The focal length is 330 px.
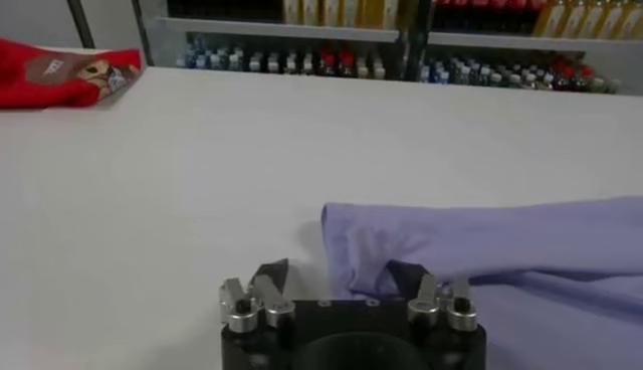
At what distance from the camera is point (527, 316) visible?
0.23 m

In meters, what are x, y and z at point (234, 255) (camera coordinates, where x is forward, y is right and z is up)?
(0.257, -0.068, -0.051)

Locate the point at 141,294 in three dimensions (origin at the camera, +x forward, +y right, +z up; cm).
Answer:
(22.7, -12.4, -7.1)

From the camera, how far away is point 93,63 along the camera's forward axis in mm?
481

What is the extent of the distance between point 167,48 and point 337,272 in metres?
1.37

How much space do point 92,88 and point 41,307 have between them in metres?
0.31

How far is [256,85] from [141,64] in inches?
8.18

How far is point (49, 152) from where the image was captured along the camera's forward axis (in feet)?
1.16

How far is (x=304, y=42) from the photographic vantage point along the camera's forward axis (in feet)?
4.78

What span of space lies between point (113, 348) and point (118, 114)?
12.93 inches

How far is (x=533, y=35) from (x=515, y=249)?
135.4 centimetres

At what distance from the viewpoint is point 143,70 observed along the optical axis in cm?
53.9

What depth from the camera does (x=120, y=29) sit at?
1.80m

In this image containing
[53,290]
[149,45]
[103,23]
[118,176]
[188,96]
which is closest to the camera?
[53,290]

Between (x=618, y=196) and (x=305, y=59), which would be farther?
(x=305, y=59)

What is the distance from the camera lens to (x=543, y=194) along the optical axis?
1.117 ft

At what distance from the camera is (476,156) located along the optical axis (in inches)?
15.44

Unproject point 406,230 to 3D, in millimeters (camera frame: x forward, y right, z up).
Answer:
(277, 71, -34)

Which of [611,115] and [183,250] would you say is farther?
[611,115]

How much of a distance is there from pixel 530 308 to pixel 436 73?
1.34 metres

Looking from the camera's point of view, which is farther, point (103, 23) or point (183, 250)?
point (103, 23)

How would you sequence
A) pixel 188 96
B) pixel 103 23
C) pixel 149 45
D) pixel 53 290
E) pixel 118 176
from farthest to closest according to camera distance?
pixel 103 23, pixel 149 45, pixel 188 96, pixel 118 176, pixel 53 290

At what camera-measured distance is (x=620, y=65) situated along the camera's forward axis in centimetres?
142.0
